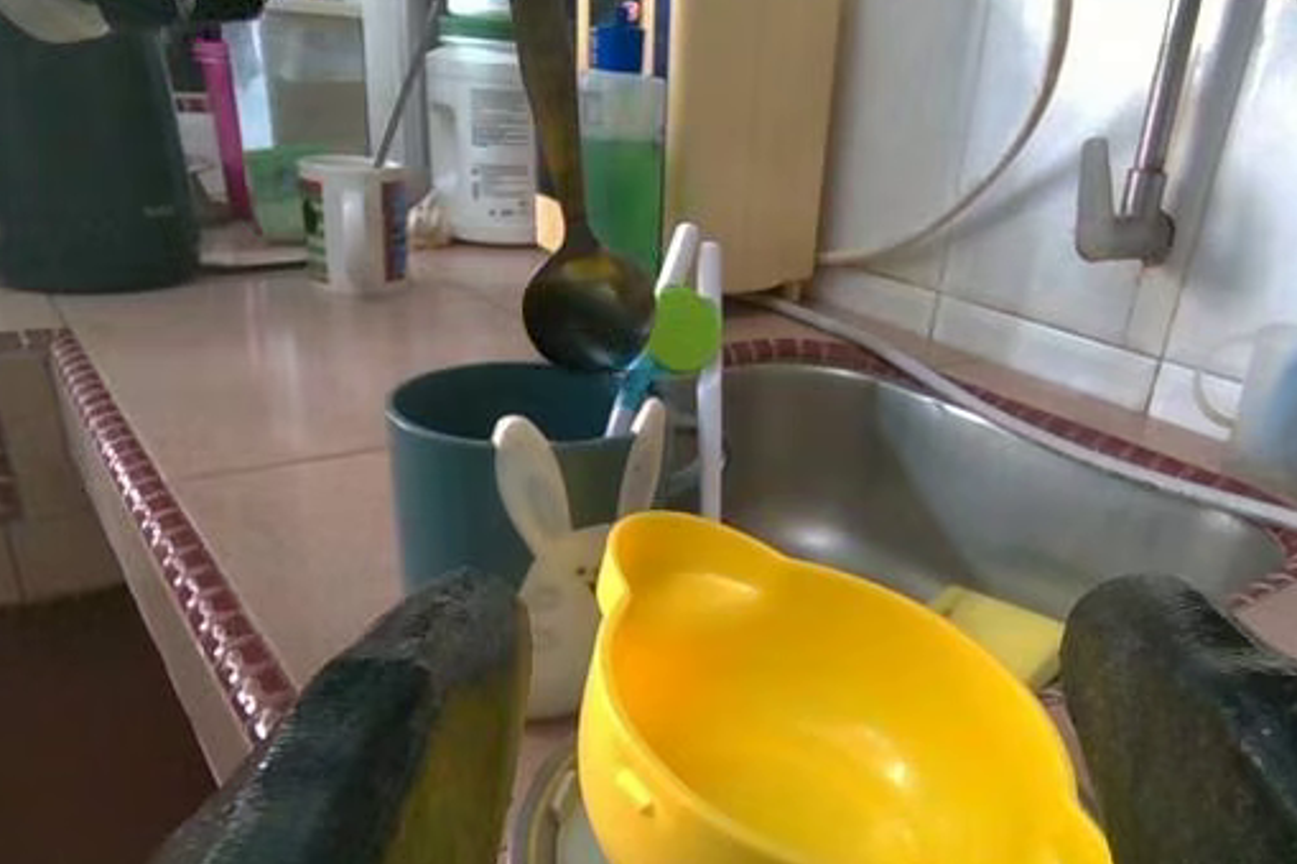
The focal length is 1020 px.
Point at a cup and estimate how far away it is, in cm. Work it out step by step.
Location: (355, 202)
Opposite edges: (354, 156), (354, 291)
Apparent size = 291 - 156 = 135 px
True size ≈ 10.1 cm
Depth = focal length * true size / apparent size = 1020 * 10.1 / 135 = 76.3 cm
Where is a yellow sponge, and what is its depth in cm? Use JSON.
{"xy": [1023, 638], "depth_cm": 64.4}
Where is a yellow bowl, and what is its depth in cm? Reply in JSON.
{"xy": [824, 788], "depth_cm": 25.8}
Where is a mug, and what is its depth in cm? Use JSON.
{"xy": [574, 482], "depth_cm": 27.9}
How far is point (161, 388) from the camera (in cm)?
57.0
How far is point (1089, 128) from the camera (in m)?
0.666
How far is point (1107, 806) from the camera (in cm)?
9.3
